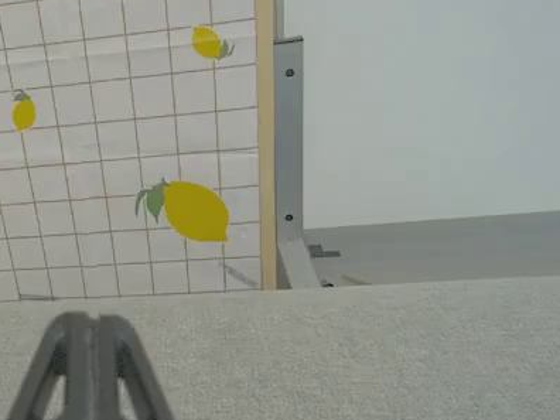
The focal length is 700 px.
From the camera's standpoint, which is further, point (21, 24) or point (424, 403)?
point (21, 24)

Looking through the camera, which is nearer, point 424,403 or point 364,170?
point 424,403

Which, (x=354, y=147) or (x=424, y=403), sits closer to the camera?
(x=424, y=403)

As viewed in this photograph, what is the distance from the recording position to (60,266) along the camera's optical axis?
944mm

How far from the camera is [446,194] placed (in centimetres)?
116.2

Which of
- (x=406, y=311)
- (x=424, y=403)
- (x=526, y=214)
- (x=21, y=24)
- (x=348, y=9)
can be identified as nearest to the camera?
(x=424, y=403)

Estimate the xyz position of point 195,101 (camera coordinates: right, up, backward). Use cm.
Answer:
(-10.1, 13.3, -86.8)

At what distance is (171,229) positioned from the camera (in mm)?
934

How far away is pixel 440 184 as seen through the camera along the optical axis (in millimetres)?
1155

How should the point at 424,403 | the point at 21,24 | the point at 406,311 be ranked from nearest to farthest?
1. the point at 424,403
2. the point at 406,311
3. the point at 21,24

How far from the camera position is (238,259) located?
96.0 cm

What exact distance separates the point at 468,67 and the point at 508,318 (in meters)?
0.733

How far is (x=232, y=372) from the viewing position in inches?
13.79

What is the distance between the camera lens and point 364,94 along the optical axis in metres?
1.082

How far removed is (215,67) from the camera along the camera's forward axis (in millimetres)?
854

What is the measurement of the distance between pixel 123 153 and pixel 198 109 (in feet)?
0.358

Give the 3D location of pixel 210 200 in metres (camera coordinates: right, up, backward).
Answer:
(-0.089, 0.013, -0.921)

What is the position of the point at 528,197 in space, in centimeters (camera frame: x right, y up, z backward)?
(35.1, 1.4, -117.7)

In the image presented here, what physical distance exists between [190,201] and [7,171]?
9.69 inches

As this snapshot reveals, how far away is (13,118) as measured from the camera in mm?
853

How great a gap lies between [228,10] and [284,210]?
34.6 centimetres

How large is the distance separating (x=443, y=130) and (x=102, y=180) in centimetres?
50.4

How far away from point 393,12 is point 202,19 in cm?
31.5
